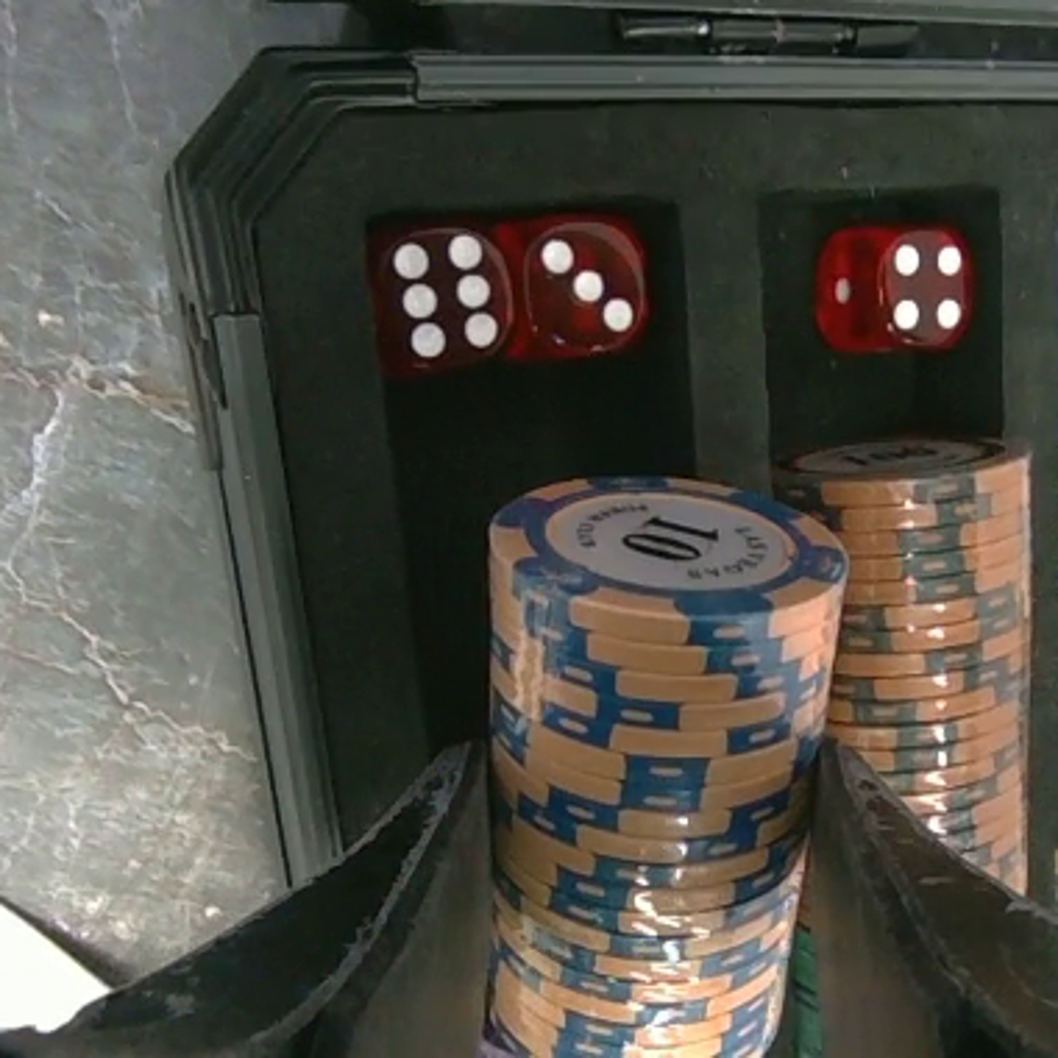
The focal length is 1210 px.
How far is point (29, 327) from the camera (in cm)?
16.7
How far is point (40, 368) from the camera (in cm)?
16.9
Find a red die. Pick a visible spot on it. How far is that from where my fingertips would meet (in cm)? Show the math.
Where the fingertips would meet: at (657, 778), depth: about 14.9 cm
Red die: at (895, 268), depth: about 17.1 cm
Forward = object depth - fingertip depth = 17.1 - 14.9 = 2.2 cm
Right of the fingertips: about 3.4 cm
Down from the fingertips: about -7.0 cm
Straight-line distance = sqrt(forward^2 + right^2 + down^2) = sqrt(2.2^2 + 3.4^2 + (-7.0)^2) = 8.1 cm
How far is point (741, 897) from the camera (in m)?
0.133
